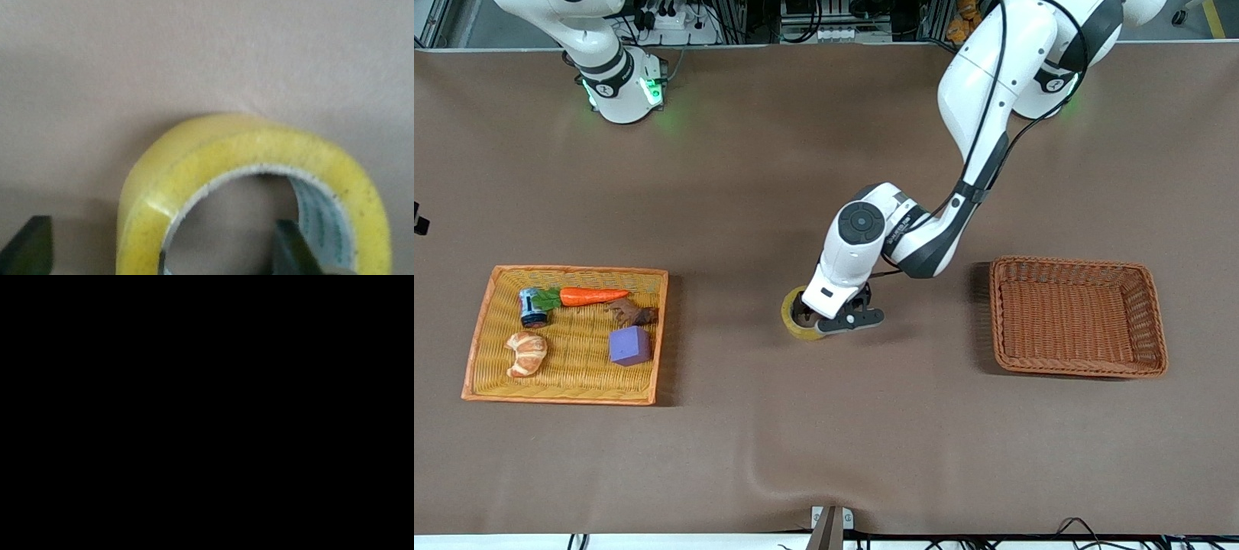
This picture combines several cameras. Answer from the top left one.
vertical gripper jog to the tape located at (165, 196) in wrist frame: up: 3.0 cm
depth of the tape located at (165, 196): 13.4 cm
